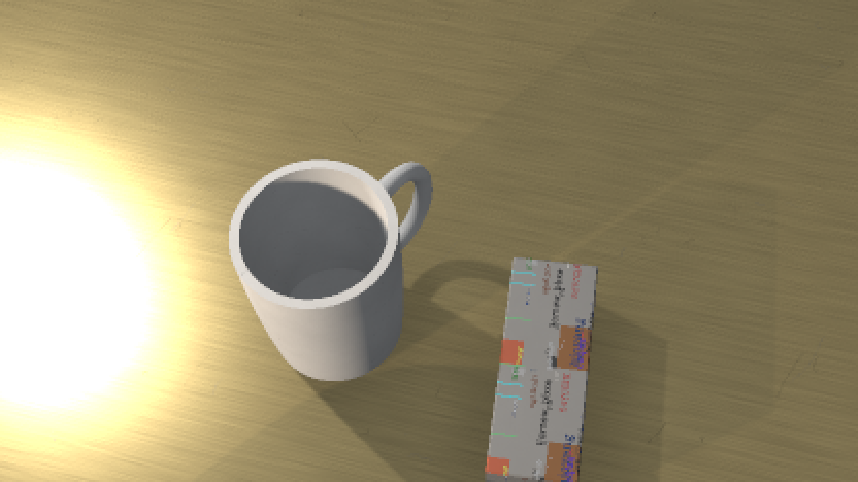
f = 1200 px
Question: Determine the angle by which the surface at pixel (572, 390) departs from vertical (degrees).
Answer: 90°

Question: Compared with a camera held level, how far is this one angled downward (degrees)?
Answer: 62°

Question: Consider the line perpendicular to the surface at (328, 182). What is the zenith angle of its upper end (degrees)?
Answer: 89°

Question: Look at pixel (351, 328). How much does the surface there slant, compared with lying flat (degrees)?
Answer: 88°

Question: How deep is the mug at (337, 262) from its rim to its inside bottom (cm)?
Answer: 10.1 cm

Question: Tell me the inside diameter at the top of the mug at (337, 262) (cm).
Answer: 7.3 cm

